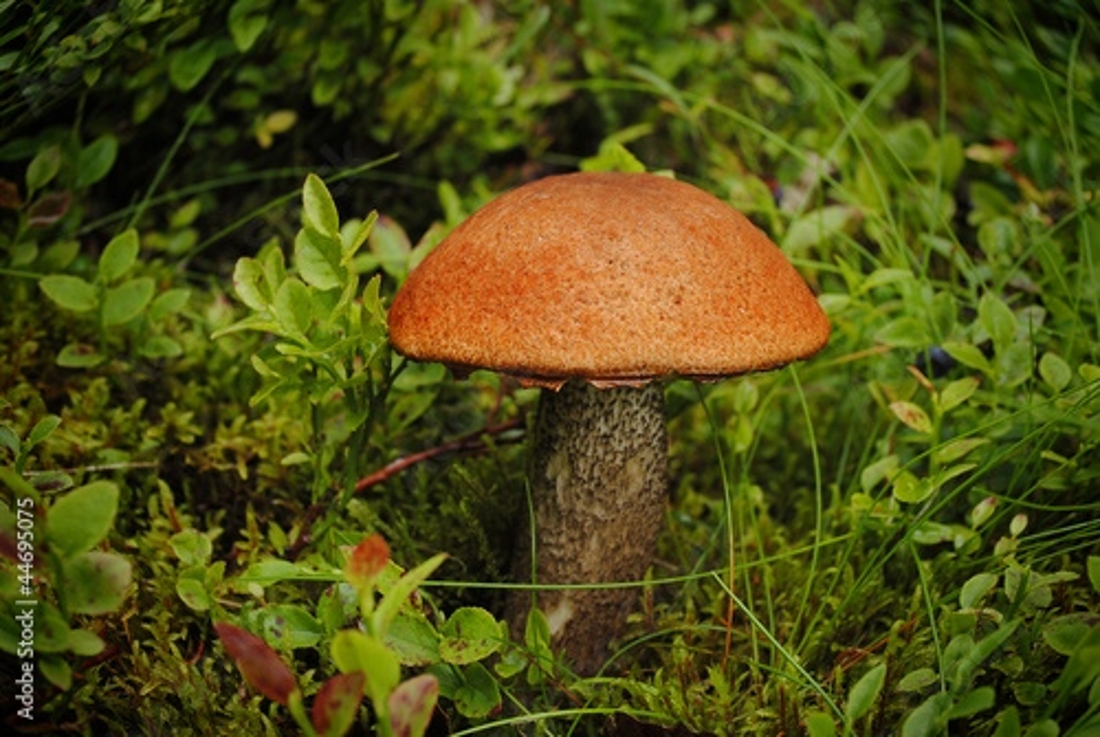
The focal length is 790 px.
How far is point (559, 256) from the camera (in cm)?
18.8
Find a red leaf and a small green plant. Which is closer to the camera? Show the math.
Red leaf: pixel (258, 663), depth ≈ 15.3 cm
Small green plant: pixel (320, 337), depth ≈ 19.6 cm
Depths: 15.3 < 19.6
Closer to the camera: red leaf
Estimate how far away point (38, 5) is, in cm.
21.1
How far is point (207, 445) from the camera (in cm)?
27.0
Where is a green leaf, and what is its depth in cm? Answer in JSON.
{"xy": [403, 592], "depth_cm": 14.3}
